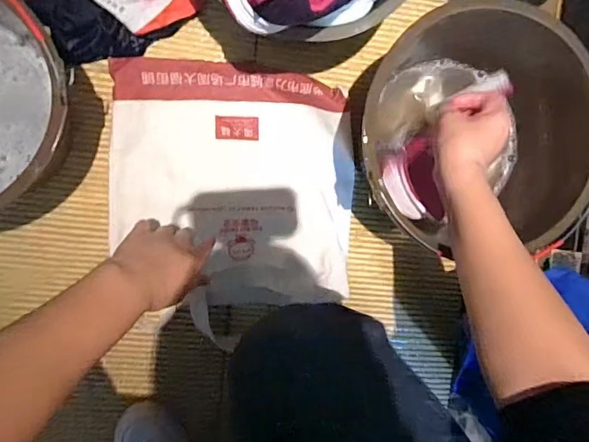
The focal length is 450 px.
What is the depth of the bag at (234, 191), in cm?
61.5
